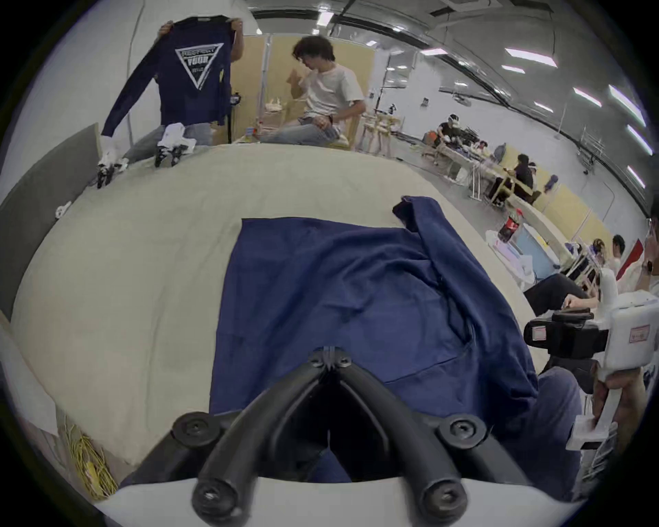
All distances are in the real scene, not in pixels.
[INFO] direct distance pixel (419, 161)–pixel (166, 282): 14.6 feet
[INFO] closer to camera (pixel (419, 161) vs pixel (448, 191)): pixel (448, 191)
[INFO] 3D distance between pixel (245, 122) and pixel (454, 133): 14.2 feet
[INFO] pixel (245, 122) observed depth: 4.7 feet
